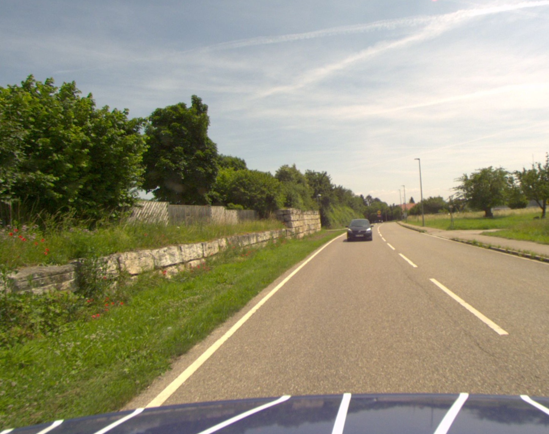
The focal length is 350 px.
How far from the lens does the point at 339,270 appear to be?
10806 mm

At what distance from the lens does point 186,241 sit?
1276cm

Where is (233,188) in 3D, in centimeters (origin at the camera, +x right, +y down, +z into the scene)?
(-278, -215, 2769)

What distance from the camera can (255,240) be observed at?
1836 cm

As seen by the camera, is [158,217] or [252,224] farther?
[252,224]

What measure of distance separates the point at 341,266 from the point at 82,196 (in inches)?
301

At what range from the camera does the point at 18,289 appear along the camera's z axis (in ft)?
20.0

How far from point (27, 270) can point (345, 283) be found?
6.12 meters

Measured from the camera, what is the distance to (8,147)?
8285 millimetres

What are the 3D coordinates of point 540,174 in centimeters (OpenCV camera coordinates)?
(2503, -407, 2804)

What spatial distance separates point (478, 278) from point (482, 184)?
1856 inches

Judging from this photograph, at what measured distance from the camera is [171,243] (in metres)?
11.6

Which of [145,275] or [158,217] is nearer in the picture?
[145,275]

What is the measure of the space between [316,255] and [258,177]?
1262 centimetres

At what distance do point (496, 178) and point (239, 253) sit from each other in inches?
1736

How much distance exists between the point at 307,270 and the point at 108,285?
5632 millimetres

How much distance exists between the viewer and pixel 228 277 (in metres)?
10.7

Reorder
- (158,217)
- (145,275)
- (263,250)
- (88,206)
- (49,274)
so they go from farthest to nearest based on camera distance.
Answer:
1. (263,250)
2. (158,217)
3. (88,206)
4. (145,275)
5. (49,274)

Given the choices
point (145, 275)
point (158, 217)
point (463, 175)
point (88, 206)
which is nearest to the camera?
point (145, 275)

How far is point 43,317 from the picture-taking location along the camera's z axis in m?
6.22

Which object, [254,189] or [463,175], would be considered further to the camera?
[463,175]

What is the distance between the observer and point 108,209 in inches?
441

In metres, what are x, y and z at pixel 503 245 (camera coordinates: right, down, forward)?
(9.70, 1.18, 12.89)
